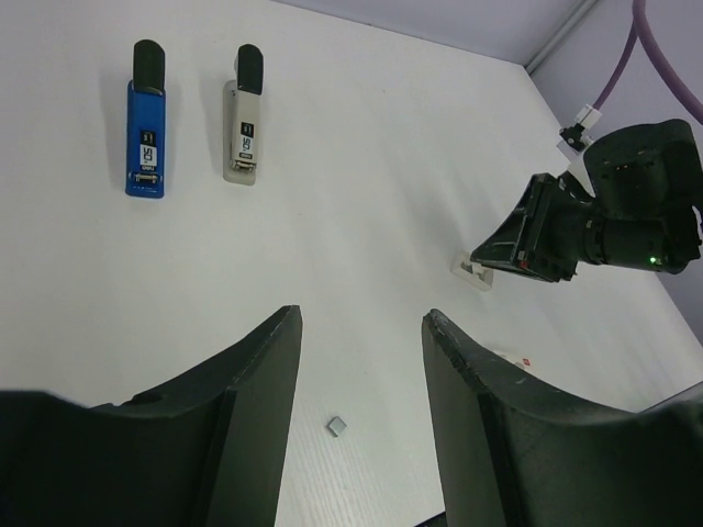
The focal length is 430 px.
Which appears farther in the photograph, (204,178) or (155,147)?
(204,178)

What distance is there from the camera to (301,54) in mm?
605

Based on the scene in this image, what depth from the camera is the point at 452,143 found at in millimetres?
662

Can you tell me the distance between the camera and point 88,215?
361 millimetres

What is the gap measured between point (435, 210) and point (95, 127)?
15.42 inches

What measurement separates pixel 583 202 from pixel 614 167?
0.348 ft

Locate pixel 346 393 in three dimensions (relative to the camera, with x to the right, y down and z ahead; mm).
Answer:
(-10, 116, 386)

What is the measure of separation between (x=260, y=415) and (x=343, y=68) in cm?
62.9

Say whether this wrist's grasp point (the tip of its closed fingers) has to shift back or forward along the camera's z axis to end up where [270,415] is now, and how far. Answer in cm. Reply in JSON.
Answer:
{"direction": "back", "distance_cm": 4.7}

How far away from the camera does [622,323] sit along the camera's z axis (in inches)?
24.72

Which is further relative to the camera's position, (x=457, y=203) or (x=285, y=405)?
(x=457, y=203)

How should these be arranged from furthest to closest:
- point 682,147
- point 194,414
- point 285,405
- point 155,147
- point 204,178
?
point 204,178, point 155,147, point 682,147, point 285,405, point 194,414

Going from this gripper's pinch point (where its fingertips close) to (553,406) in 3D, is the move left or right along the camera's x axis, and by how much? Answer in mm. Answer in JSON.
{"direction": "right", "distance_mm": 30}

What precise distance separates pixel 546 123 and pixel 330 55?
1.537 ft

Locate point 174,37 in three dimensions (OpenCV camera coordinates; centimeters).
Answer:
(-22.0, -27.2, 51.0)

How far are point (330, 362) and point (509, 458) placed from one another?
34.2 cm

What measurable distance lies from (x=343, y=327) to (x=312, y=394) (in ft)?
0.241

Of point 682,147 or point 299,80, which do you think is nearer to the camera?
point 682,147

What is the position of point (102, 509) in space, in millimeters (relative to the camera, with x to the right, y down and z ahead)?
(-26, 25, 44)

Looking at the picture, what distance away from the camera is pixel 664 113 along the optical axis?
764 mm

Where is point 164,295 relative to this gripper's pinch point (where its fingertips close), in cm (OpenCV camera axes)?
(-16.2, 0.7, 20.8)

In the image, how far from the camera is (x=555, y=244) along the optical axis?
41.6 cm

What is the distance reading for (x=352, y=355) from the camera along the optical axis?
0.408 meters

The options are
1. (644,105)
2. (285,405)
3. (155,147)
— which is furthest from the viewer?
(644,105)

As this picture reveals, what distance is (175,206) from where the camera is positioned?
1.317ft

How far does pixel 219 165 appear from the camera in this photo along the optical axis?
44.7 centimetres

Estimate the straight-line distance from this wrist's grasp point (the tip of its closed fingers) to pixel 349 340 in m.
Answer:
0.270
